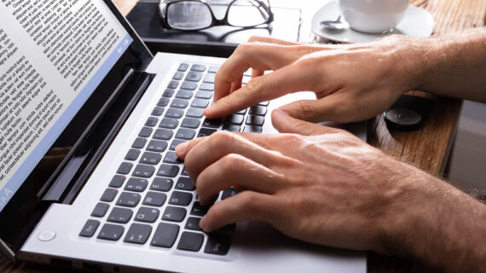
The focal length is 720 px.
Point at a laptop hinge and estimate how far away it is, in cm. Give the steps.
Position in the image: (96, 138)
Opposite edges: (50, 201), (144, 73)
Size in the image = √((144 - 50)² + (201 - 73)²) = 159 px
True size ≈ 21.5 cm
Depth = focal length · true size / size in the image = 720 · 21.5 / 159 = 97.4 cm
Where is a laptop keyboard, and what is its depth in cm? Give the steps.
Position in the image: (164, 176)
Opposite edges: (135, 244), (216, 66)
Size in the image = √((216 - 135)² + (244 - 66)²) = 196 px
True size ≈ 24.4 cm
Depth = focal length · true size / size in the image = 720 · 24.4 / 196 = 89.6 cm
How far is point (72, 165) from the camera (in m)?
0.928
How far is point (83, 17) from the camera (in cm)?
103.7
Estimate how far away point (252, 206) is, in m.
0.822
